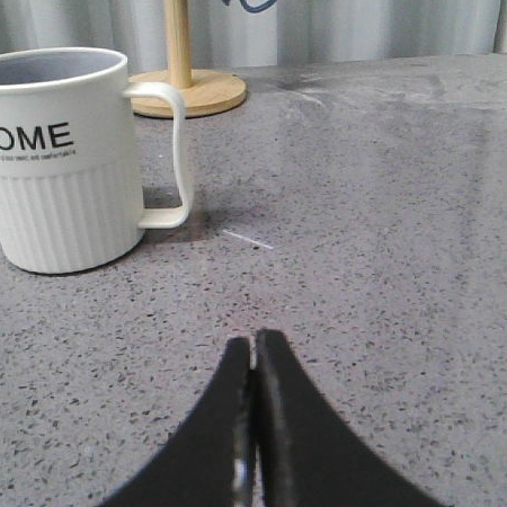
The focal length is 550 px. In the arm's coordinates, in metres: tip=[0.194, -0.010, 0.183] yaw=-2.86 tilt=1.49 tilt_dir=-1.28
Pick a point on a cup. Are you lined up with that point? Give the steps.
Cup: pixel (59, 159)
Where the gripper would land if lowered straight down: below the picture
Offset right in the picture ≈ -0.084 m
Offset up in the picture ≈ 0.141 m
Picture right, in the arm's axes = (cos(yaw), sin(yaw)) = (cos(-2.86), sin(-2.86)) = (-0.961, -0.278)
Picture up, in the arm's axes = (-sin(yaw), cos(yaw)) = (0.278, -0.961)
Move = offset right × picture right + offset up × picture up = -0.084 × (-0.961, -0.278) + 0.141 × (0.278, -0.961) = (0.120, -0.112) m
Target = tip + move = (0.194, -0.010) + (0.120, -0.112) = (0.314, -0.122) m
Distance to move = √(0.120² + (-0.112)²) = 0.164 m
Lined up (within 0.02 m)? 0.164 ≥ 0.02, so no
